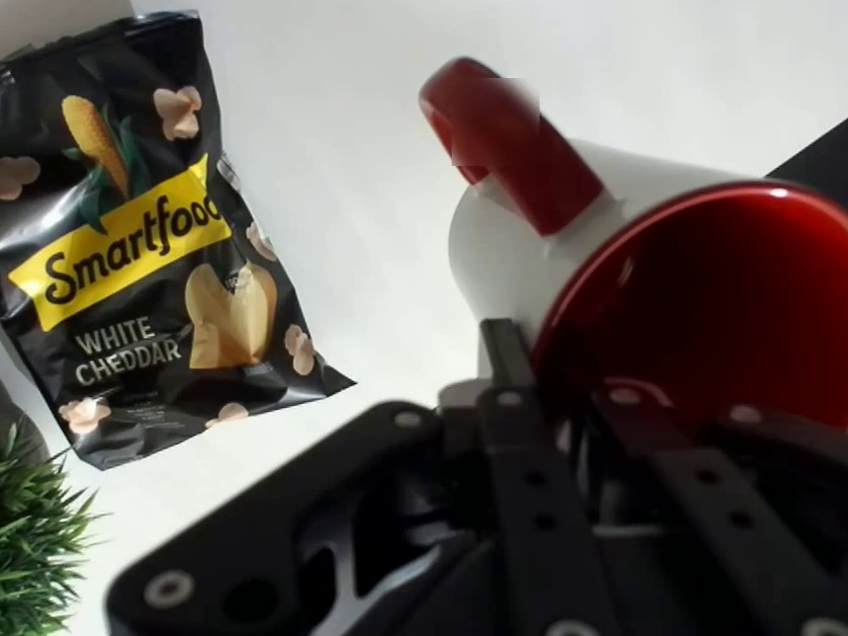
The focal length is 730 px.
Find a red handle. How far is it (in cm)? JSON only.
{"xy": [500, 140], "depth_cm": 17.1}
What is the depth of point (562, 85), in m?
0.31
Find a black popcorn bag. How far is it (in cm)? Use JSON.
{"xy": [57, 158], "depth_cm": 25.8}
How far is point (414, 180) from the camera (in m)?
0.31
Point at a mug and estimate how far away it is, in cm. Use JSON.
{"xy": [690, 283], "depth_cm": 20.9}
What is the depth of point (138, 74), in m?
0.24
